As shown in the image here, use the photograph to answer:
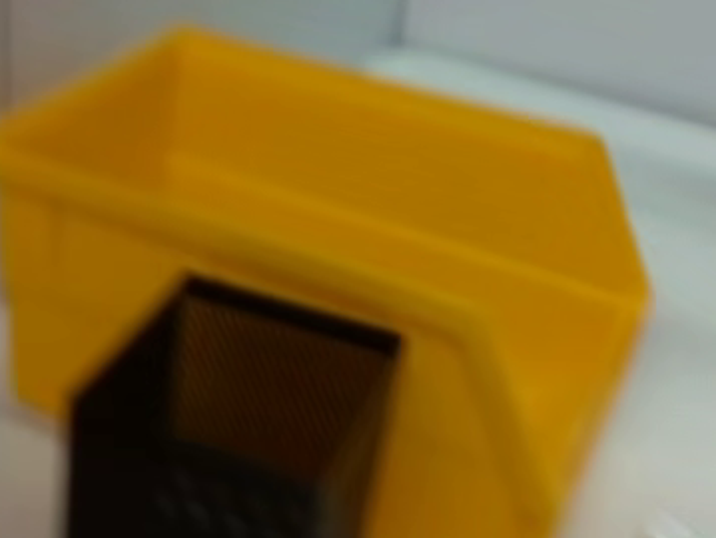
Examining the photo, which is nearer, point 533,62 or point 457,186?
point 457,186

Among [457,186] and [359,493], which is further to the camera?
[457,186]

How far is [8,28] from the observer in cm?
46.2

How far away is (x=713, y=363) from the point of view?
1.852ft

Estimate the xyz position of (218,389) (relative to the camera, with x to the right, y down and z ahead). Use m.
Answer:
(-0.043, 0.038, 0.378)

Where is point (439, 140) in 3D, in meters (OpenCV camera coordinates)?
(0.032, -0.051, 0.479)

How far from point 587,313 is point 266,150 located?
0.478ft

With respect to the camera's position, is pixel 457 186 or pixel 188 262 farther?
pixel 457 186

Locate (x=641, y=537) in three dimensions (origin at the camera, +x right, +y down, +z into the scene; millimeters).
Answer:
(101, 96, 454)

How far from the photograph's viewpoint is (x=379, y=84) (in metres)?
0.475

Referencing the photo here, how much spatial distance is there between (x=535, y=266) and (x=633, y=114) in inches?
14.18

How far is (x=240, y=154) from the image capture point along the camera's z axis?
0.508 metres

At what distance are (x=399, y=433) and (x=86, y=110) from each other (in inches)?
6.63

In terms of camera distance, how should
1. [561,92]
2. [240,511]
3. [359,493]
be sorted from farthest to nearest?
[561,92], [359,493], [240,511]

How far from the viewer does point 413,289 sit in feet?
1.148

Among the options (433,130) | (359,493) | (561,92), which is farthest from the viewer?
(561,92)

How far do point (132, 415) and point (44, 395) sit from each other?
0.383ft

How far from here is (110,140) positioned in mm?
466

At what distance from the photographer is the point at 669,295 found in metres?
0.614

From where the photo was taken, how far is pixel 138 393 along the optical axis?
1.141 feet

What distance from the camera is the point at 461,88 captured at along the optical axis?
833mm

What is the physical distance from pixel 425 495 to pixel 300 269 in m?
0.089

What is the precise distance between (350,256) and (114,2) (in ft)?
0.496
